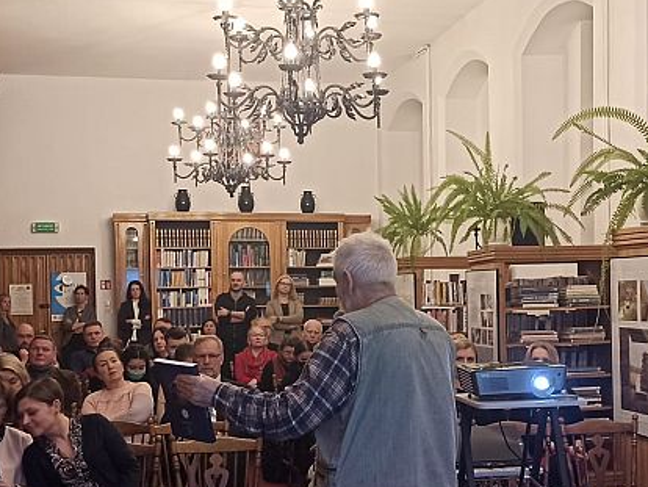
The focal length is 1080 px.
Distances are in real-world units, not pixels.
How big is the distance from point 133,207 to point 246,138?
547 cm

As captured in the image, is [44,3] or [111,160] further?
[111,160]

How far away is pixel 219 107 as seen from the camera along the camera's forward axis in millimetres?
9011

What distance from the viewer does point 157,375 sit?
3110mm

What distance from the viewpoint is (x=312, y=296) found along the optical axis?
1464 centimetres

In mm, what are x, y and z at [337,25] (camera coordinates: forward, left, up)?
(11637, -145, 2297)

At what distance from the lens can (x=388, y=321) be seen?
121 inches

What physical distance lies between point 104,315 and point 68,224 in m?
1.25

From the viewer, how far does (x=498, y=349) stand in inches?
289

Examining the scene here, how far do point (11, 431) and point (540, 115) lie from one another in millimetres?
7236

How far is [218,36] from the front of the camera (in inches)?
481

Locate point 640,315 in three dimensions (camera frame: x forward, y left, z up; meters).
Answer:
(6.27, -1.87, -0.42)

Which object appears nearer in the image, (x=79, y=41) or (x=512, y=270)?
(x=512, y=270)

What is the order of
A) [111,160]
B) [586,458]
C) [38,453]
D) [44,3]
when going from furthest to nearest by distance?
[111,160] > [44,3] > [586,458] > [38,453]

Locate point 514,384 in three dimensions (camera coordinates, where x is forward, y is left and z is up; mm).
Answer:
(4096, -732, -543)

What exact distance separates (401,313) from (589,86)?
7.81 metres

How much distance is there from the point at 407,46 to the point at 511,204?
544cm

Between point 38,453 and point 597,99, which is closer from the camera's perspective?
point 38,453

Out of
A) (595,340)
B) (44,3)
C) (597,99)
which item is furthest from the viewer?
(44,3)

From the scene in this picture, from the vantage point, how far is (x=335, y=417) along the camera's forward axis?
3050 mm

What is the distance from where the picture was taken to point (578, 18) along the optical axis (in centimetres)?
1014

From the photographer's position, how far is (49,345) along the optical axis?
8528 mm

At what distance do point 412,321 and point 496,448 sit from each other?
2491mm
